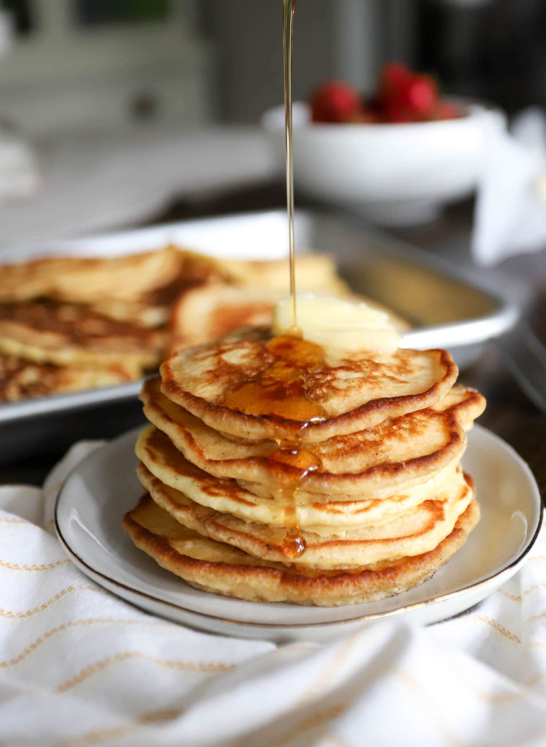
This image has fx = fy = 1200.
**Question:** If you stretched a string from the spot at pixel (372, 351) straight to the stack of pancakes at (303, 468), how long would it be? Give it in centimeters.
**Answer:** 6.6 cm.

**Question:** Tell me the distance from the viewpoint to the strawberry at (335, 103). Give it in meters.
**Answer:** 0.786 m.

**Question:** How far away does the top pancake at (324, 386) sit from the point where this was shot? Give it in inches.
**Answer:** 15.5 in.

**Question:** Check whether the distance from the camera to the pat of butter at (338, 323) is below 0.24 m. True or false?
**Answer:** False.

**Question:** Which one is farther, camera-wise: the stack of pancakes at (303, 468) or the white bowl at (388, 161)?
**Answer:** The white bowl.

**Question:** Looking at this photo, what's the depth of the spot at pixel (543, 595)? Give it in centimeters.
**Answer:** 38.5 cm.

